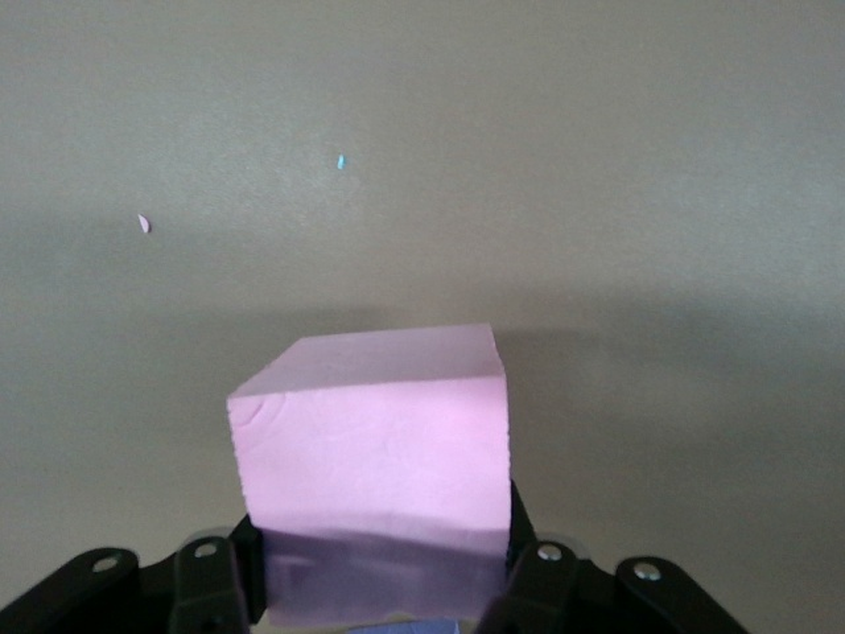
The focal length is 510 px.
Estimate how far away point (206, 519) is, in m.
0.27
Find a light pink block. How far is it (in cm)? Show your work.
Pixel: (371, 435)
Edge pixels: (243, 487), (509, 468)
Size in the image = √((509 - 243)² + (487 - 468)²) = 267 px
Physical size ≈ 6.3 cm
Depth = focal length · physical size / size in the image = 510 · 6.3 / 267 = 12.0 cm
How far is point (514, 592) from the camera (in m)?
0.10
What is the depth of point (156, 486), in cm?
26.4
